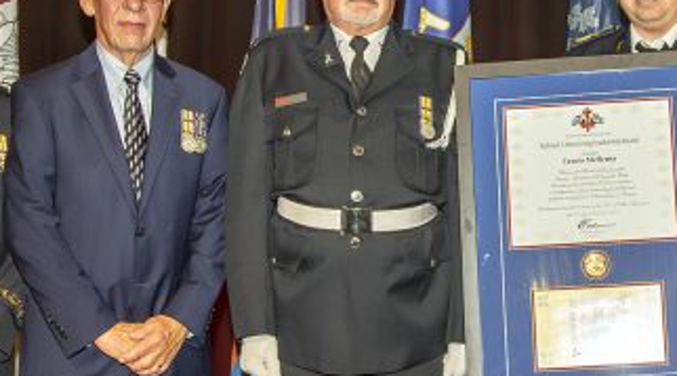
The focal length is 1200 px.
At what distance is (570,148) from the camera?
279cm

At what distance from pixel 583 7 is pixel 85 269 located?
5.86ft

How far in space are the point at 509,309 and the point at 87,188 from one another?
1.07 metres

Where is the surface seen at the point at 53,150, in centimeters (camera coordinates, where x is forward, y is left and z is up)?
(299, 69, 9)

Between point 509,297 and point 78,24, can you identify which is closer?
point 509,297

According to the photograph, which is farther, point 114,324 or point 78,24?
point 78,24

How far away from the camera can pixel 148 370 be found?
9.55 feet

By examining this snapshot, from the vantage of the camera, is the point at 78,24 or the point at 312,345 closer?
the point at 312,345

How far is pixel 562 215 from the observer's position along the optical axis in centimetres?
277

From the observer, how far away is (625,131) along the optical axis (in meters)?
2.77

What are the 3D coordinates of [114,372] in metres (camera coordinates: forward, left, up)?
(2.93, 0.54, -0.45)

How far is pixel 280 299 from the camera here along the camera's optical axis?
2.94 m

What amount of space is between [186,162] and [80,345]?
52cm

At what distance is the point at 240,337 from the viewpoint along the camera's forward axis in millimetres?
2918

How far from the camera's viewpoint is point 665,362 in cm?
268

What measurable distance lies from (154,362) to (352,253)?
0.54m

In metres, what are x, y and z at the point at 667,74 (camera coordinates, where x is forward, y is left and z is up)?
(2.77, -0.77, 0.27)

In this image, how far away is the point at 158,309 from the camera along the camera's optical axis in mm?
3010

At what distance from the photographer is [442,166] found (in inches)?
118

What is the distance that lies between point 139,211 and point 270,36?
1.82 ft

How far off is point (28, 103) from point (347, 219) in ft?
2.74
